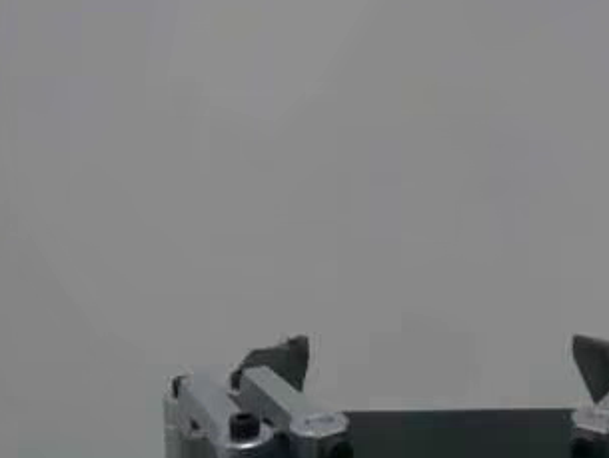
Could you estimate how far the point at <28, 349> is from the camera? Report lengths in inches. -> Approximately 25.3 inches.
Depth estimate for the point at <36, 27>, please. Report lengths in inches. -> Roughly 24.9 inches from the viewpoint.
From this vantage point, how far off is the point at <276, 65>? Report lengths in inches. -> Maybe 23.8 inches.
What's the depth to the point at <276, 143>? Report lengths in inches. -> Close to 23.9 inches.
How far from the camera would you say the point at <24, 161> is? Report lengths in inches. -> That's 25.1 inches.
